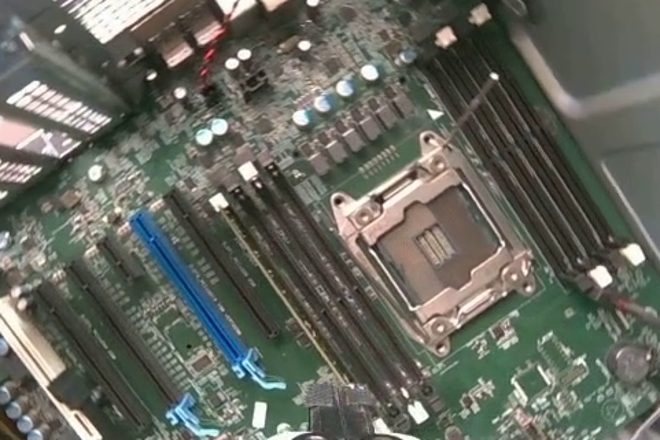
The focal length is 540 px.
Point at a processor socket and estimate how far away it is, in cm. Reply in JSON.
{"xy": [431, 237], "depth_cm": 28.3}
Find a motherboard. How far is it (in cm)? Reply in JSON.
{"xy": [361, 203], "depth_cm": 27.8}
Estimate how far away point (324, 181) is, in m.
0.28
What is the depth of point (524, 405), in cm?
29.2
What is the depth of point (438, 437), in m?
0.29
